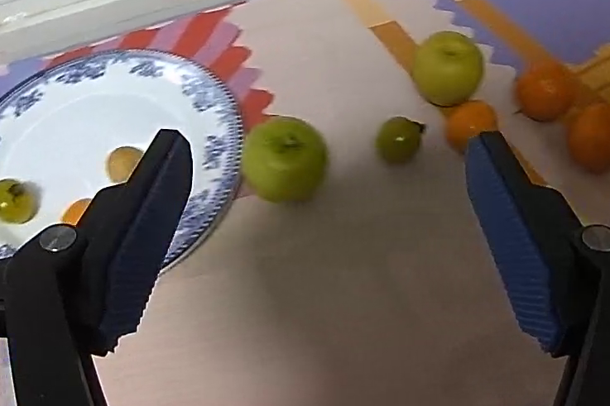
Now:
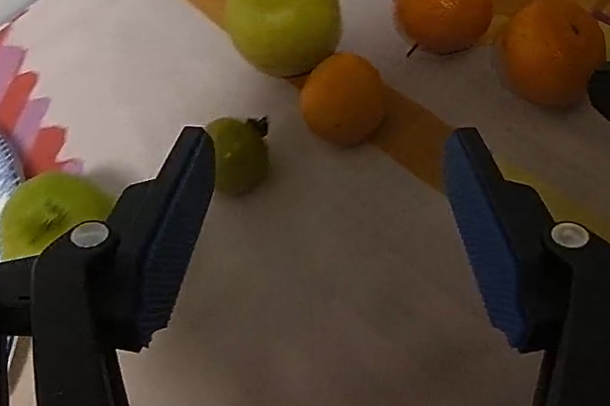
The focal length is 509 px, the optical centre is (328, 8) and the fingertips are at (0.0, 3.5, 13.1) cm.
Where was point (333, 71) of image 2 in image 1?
[471, 110]
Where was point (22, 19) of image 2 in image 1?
[242, 7]
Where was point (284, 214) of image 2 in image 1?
[421, 185]
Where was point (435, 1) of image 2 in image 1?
[542, 86]
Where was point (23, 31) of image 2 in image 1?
[241, 15]
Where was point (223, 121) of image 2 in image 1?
[400, 118]
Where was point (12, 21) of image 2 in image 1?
[233, 5]
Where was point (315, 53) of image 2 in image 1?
[462, 96]
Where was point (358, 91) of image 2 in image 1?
[485, 125]
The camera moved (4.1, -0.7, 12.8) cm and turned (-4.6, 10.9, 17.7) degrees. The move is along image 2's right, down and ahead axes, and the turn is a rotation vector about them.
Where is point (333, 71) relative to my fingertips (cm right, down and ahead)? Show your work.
Match in image 1: (471, 110)
Lens distortion: too large to triangulate
Depth: about 18.6 cm
Right of the camera = (x - centre x) * depth / focal length = (333 - 328) * 18.6 / 509 = 0.2 cm
Down from the camera = (y - centre y) * depth / focal length = (71 - 8) * 18.6 / 509 = 2.3 cm
From the fingertips = (right, down, depth) - fingertips = (0.2, 2.3, 18.6) - (0.0, 3.5, 13.1) = (0.2, -1.2, 5.5) cm
Between the fingers? no
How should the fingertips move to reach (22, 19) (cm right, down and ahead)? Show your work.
Match in image 1: (242, 7)
Lens distortion: too large to triangulate
Depth: about 28.6 cm
Right of the camera: about -19.7 cm
Down from the camera: about 0.7 cm
From the fingertips = (right, down, depth) - fingertips = (-19.7, 0.7, 28.6) - (0.0, 3.5, 13.1) = (-19.7, -2.8, 15.5) cm
Between the fingers? no
